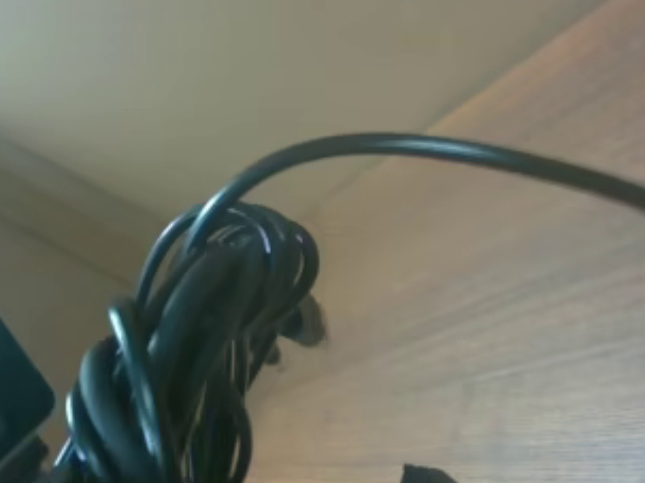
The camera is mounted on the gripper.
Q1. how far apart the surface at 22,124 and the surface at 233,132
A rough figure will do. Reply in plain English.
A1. Straight-line distance, the surface at 22,124 to the surface at 233,132: 13 inches.

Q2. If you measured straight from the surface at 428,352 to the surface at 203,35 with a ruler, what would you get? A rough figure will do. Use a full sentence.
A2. distance from the surface at 428,352 to the surface at 203,35 is roughly 15 inches

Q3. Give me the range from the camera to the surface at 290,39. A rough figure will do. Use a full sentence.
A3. The surface at 290,39 is at a depth of 25 inches.

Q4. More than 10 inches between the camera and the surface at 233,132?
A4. Yes

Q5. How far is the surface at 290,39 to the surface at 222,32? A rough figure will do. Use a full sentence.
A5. The surface at 222,32 lies at a distance from the surface at 290,39 of about 3 inches.

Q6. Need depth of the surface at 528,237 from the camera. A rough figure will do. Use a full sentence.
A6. Measured from the camera, the surface at 528,237 is 18 inches away.

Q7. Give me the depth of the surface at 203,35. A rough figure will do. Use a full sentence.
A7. The image puts the surface at 203,35 at a depth of 26 inches.

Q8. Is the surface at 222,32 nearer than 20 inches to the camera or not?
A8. No

